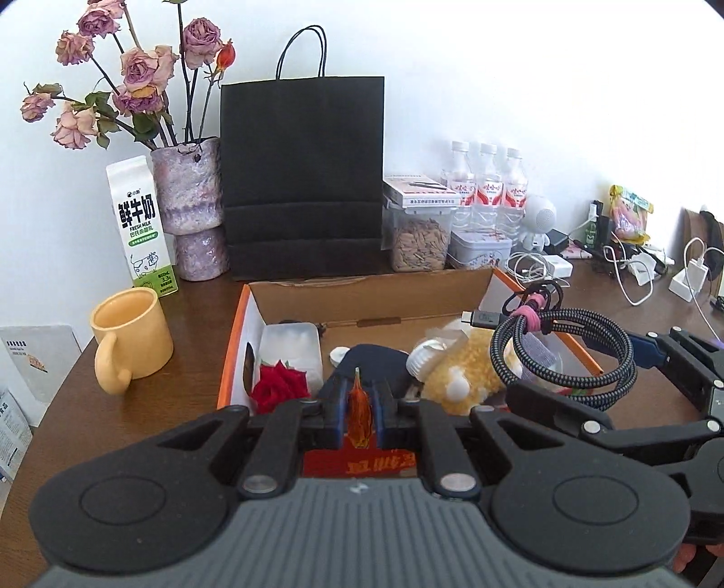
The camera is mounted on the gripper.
* **deeper of the spot at pixel [116, 125] and the spot at pixel [603, 101]:** the spot at pixel [603, 101]
* **closer one (the spot at pixel [396, 253], the spot at pixel [587, 431]):** the spot at pixel [587, 431]
* **depth to the spot at pixel [275, 195]:** 49.4 centimetres
* **the spot at pixel [490, 258] distance from viewpoint:** 56.5 centimetres
* **lens-to-spot at pixel [423, 86] distance:** 51.9 centimetres
